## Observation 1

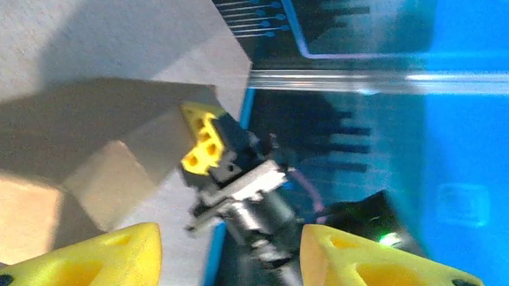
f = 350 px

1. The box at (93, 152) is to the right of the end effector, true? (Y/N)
N
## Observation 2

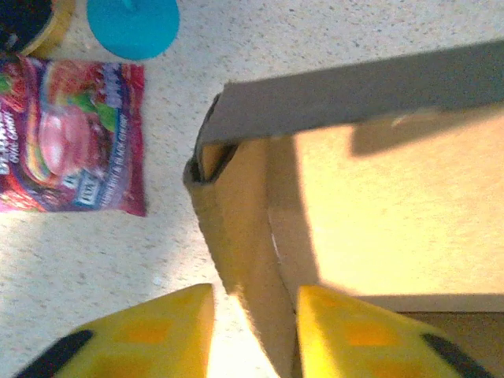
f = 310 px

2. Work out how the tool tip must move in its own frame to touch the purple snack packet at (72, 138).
left: 135 millimetres / up: 5 millimetres / forward: 144 millimetres
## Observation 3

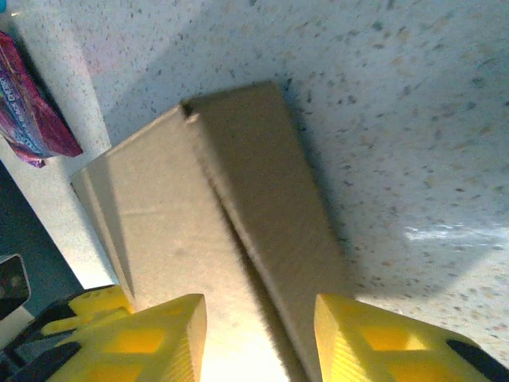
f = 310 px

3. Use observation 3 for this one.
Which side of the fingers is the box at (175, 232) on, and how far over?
left: 37 millimetres
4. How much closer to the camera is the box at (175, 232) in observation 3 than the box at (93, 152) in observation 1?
52 millimetres
